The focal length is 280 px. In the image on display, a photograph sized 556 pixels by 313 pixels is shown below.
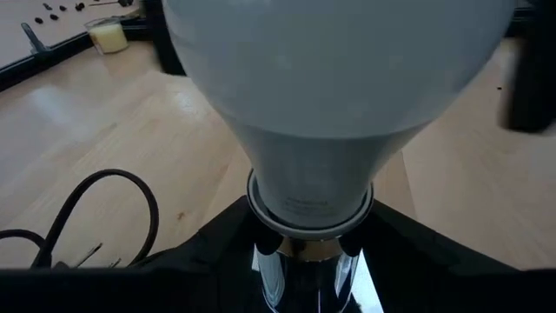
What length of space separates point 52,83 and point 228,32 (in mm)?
437

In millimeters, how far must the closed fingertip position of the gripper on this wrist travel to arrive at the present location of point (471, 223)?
109

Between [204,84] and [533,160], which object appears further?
[533,160]

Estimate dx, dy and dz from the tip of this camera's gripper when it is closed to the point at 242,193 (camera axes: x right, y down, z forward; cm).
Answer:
(-3.5, 0.4, 7.8)

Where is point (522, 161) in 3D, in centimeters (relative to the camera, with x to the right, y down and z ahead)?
(16.7, 0.2, 19.2)

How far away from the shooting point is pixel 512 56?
1.055ft

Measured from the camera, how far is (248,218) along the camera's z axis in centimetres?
8.5

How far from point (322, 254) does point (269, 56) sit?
0.224 ft

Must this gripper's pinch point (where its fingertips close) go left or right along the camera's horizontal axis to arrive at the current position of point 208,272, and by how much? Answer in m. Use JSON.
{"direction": "left", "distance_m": 0.024}

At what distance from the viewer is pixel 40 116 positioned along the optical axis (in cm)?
29.4

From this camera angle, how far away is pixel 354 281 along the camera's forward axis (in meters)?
0.14

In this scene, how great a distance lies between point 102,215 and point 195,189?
0.197ft

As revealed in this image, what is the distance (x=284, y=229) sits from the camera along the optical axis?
80 mm

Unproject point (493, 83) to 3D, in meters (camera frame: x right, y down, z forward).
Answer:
(0.214, -0.075, 0.278)

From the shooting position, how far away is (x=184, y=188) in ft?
0.64

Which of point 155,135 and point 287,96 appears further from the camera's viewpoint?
point 155,135

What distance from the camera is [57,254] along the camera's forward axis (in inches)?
6.36

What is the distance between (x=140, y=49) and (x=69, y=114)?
0.609 ft

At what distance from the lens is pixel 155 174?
0.21 metres

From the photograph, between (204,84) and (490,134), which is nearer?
(204,84)

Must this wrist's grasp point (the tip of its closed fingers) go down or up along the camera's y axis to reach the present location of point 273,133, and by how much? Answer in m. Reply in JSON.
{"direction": "up", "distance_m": 0.024}

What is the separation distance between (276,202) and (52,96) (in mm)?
380

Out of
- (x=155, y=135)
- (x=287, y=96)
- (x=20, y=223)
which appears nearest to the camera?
(x=287, y=96)

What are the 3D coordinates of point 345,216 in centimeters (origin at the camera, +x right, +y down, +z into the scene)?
(1.9, 1.7, 8.2)

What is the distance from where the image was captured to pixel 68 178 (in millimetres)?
214

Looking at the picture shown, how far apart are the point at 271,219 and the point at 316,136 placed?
40 mm

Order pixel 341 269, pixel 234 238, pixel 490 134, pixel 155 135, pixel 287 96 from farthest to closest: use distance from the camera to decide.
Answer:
pixel 155 135, pixel 490 134, pixel 341 269, pixel 234 238, pixel 287 96
